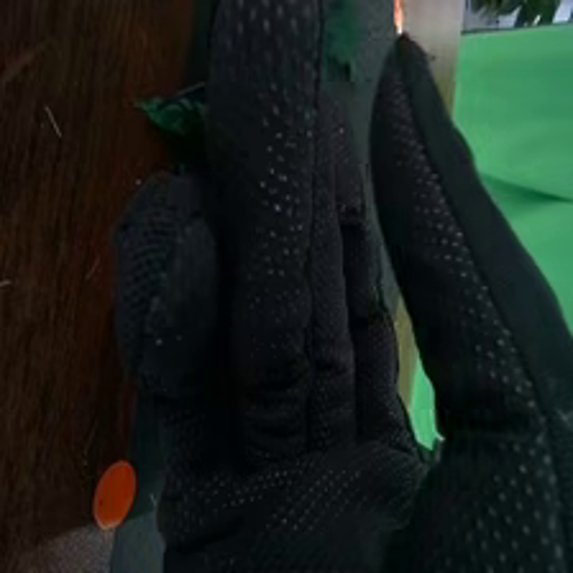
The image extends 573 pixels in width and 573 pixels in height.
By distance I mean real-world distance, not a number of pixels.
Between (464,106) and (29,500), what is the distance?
54.50 inches

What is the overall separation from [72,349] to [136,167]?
0.115 ft

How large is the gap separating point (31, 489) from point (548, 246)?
4.266ft

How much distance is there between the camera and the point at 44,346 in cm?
7.7

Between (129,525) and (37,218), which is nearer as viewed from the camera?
(37,218)

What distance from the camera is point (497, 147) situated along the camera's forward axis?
1.067 m

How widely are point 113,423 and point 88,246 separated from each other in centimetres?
3.3

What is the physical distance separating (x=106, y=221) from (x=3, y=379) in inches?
1.26

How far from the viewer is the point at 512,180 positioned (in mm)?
1037

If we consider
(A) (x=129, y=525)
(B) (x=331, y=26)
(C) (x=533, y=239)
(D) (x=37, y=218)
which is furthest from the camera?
(C) (x=533, y=239)

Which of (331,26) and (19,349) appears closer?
(19,349)

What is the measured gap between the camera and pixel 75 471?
0.280 feet

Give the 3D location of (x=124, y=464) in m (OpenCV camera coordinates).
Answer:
(-0.056, 0.034, 0.097)

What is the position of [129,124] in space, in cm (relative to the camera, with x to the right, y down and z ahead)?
(-4.8, -2.7, 8.7)

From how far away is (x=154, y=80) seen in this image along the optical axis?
0.091 meters

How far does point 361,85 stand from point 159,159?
0.147m

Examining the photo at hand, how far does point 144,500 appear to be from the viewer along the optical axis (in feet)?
0.342

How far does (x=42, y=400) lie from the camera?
0.254 feet

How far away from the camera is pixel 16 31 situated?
0.219ft

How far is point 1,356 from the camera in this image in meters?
0.071

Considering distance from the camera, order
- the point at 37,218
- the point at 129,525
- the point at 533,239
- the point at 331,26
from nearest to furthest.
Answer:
1. the point at 37,218
2. the point at 129,525
3. the point at 331,26
4. the point at 533,239

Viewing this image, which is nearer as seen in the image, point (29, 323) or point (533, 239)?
point (29, 323)

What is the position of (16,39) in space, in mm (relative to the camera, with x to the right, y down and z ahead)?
(-63, -32, 67)
